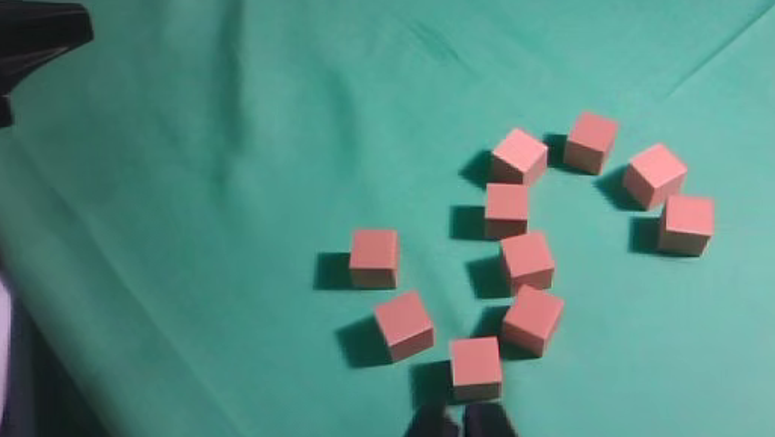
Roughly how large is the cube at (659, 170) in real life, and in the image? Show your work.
Physical size ≈ 4.1 cm
Endpoints: (633, 197), (674, 156)
Apparent size = √((674 − 633)² + (197 − 156)²) = 58 px
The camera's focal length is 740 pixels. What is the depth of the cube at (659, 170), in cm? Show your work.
Distance = focal length × physical size ÷ apparent size = 740 × 4.1 ÷ 58 = 52.3 cm
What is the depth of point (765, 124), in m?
0.592
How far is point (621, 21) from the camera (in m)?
0.666
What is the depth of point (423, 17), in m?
0.679
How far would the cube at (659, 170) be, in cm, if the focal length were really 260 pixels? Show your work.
Distance = focal length × physical size ÷ apparent size = 260 × 4.1 ÷ 58 = 18.4 cm
